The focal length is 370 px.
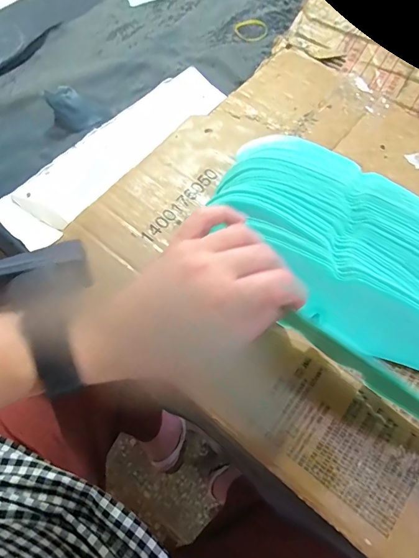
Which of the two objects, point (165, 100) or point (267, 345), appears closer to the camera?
point (267, 345)

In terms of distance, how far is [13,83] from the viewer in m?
0.434

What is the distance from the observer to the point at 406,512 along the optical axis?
0.273 meters

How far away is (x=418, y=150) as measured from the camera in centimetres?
41.7

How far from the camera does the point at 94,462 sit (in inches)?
17.88

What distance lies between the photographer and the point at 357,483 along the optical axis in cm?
28.0

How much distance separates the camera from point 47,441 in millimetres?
430

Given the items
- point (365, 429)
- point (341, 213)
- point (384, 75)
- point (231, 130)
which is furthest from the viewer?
point (384, 75)

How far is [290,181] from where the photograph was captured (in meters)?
0.346

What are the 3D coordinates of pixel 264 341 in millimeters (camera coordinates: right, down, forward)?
(48, 55, 320)

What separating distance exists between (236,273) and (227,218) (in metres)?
0.058

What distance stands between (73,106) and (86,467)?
1.399ft

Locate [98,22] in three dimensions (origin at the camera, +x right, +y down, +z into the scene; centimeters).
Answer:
(-14.9, -34.4, 49.0)

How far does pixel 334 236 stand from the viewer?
32.0cm

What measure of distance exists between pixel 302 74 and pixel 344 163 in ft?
0.549

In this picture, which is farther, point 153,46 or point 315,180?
point 153,46

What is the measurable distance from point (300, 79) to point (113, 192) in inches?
11.00

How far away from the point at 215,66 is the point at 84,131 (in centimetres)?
19.5

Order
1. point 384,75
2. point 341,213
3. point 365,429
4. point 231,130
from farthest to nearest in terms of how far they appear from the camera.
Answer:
point 384,75
point 231,130
point 341,213
point 365,429

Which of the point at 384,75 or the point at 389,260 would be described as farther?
the point at 384,75

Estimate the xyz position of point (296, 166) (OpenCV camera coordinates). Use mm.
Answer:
(85, -110, 357)

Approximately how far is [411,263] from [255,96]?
0.274 meters

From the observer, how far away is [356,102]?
0.442m
